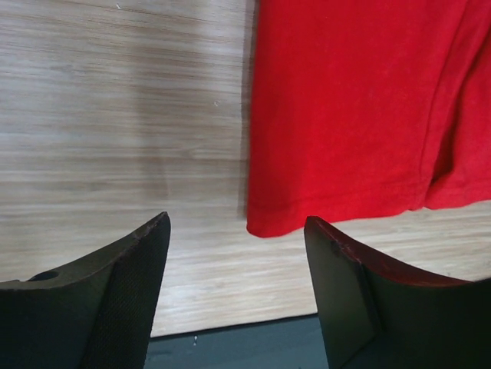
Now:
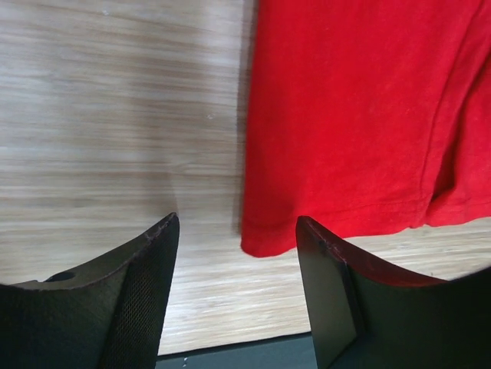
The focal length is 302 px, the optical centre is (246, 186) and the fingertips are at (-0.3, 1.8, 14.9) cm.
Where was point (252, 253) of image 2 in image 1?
[258, 235]
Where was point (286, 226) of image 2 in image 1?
[290, 208]
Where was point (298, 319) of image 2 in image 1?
[302, 301]
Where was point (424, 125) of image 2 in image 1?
[422, 110]
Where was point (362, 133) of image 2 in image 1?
[362, 118]
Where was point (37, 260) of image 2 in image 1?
[59, 241]
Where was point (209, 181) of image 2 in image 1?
[216, 165]
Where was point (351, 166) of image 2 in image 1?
[352, 150]
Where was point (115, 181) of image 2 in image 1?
[127, 165]
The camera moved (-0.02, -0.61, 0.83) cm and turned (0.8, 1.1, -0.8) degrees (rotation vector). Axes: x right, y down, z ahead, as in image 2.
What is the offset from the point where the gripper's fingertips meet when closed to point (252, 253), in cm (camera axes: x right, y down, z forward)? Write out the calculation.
In image 1: (258, 235)
Lens distortion: small
With the camera's turn undone = (258, 235) rotated by (-0.8, -1.1, 0.8) degrees = (252, 239)
Shift in y = 239 - 253 = -14 px
Pixels from centre = 239 - 186 = 53 px
Depth = (focal length * move down - pixels from centre * move ahead) / shift = (302 * (-0.61) - 53 * 0.83) / (-14) = (-184.22 - 43.99) / (-14) = -228.21 / (-14) = 16.3 cm
Right of the camera = (x - centre x) * depth / focal length = (252 - 246) * 16.3 / 302 = 0.3 cm
Down from the camera = (y - centre y) * depth / focal length = (253 - 186) * 16.3 / 302 = 3.6 cm
From the fingertips = (right, down, depth) - fingertips = (0.3, 3.6, 16.3) - (-0.3, 1.8, 14.9) = (0.6, 1.8, 1.4) cm
Would the fingertips close on that exact spot? no
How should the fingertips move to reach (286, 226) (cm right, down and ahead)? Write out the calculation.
In image 1: (290, 208)
Lens distortion: small
With the camera's turn undone = (290, 208) rotated by (-0.8, -1.1, 0.8) degrees = (284, 213)
Shift in y = 213 - 226 = -13 px
Pixels from centre = 213 - 186 = 27 px
Depth = (focal length * move down - pixels from centre * move ahead) / shift = (302 * (-0.61) - 27 * 0.83) / (-13) = (-184.22 - 22.41) / (-13) = -206.63 / (-13) = 15.9 cm
Right of the camera = (x - centre x) * depth / focal length = (286 - 246) * 15.9 / 302 = 2.1 cm
Down from the camera = (y - centre y) * depth / focal length = (226 - 186) * 15.9 / 302 = 2.1 cm
From the fingertips = (right, down, depth) - fingertips = (2.1, 2.1, 15.9) - (-0.3, 1.8, 14.9) = (2.4, 0.3, 1.0) cm
Would the fingertips close on that exact spot? maybe
